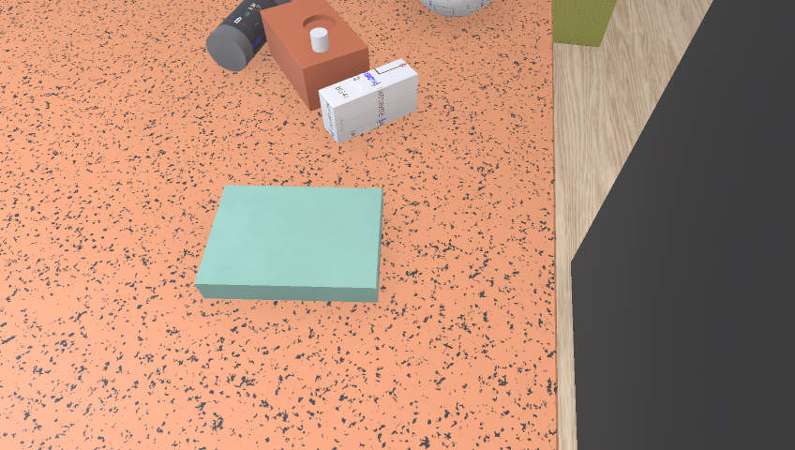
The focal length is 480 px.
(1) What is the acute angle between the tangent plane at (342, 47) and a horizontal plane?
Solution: 0°
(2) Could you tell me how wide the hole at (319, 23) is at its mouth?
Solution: 3.2 centimeters
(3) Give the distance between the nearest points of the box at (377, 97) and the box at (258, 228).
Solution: 6.8 centimeters
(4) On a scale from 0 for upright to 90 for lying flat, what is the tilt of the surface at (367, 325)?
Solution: 90°
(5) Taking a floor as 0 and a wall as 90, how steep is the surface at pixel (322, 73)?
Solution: 90°
